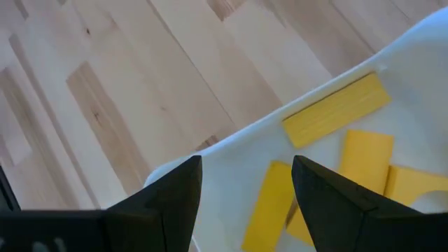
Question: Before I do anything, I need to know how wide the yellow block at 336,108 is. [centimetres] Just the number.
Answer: 2.5

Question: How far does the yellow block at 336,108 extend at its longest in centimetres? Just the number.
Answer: 7.6

